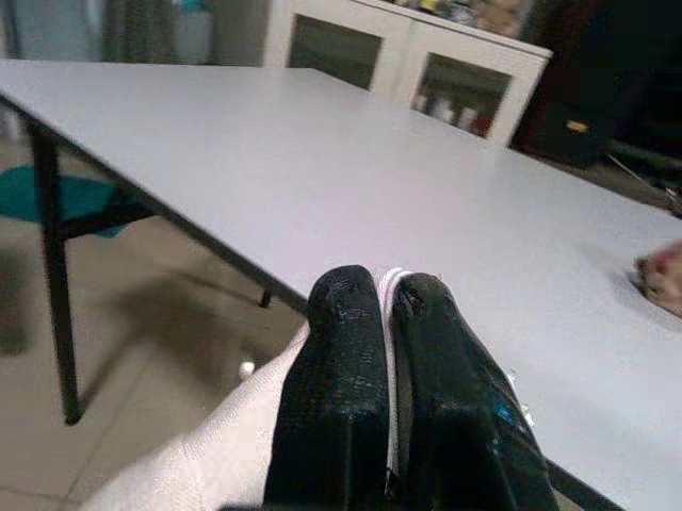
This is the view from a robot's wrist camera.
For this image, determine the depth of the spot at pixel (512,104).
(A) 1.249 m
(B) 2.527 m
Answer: A
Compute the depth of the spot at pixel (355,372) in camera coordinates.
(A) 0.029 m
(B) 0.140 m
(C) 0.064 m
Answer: C
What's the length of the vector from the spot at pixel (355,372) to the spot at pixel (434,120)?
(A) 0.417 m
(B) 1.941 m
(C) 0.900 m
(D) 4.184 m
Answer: C
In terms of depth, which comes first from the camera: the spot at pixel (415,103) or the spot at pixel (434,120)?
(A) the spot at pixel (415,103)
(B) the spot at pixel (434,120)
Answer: B
